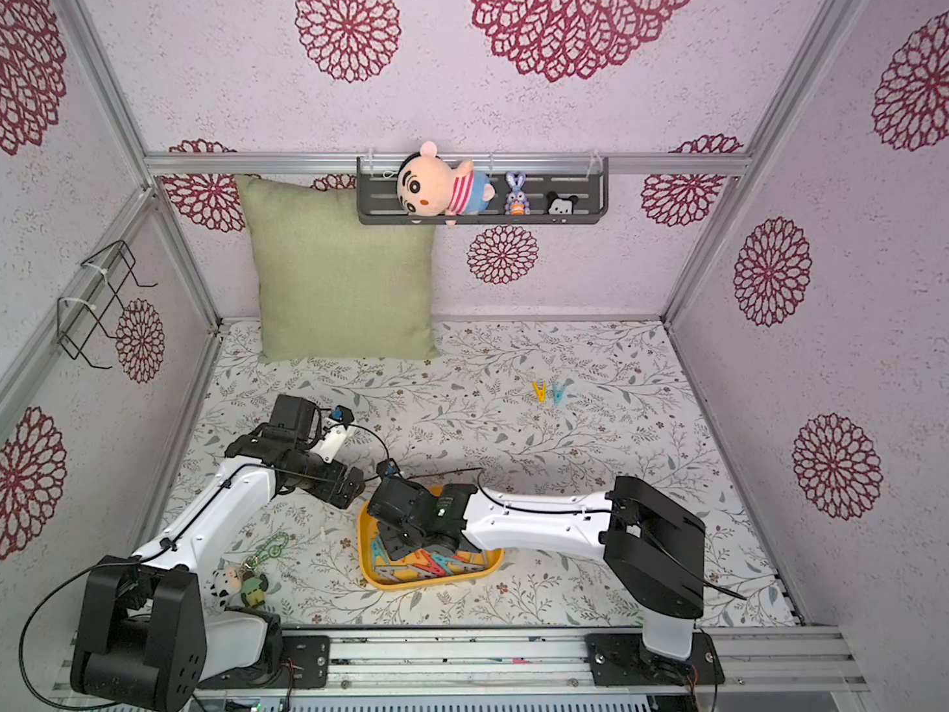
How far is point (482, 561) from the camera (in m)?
0.848
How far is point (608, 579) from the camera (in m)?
0.841
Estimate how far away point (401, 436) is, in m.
1.025
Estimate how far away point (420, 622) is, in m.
0.797
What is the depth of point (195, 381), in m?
1.179
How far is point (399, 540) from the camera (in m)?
0.756
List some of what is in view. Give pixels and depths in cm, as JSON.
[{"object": "plush keychain with green ring", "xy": [242, 577], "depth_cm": 82.5}, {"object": "green cushion pillow", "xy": [346, 274], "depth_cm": 100.0}, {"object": "grey clothespin", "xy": [386, 570], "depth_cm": 83.6}]
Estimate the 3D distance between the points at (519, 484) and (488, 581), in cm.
20.2
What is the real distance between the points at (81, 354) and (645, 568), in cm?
81.8
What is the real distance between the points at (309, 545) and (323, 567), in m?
0.050
